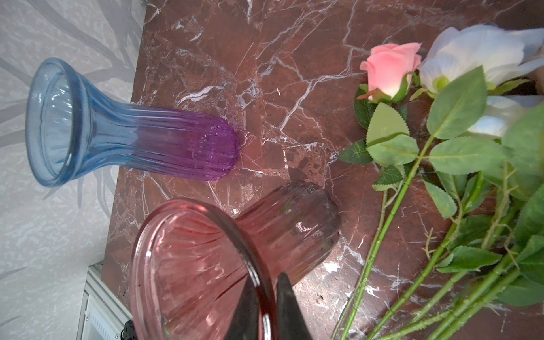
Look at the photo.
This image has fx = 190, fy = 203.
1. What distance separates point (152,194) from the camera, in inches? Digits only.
17.5
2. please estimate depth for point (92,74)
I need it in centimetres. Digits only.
45.5
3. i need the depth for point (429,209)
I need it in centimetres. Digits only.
22.3
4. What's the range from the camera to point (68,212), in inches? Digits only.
19.5
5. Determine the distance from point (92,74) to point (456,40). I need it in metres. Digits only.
0.657
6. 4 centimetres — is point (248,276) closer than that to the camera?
No.
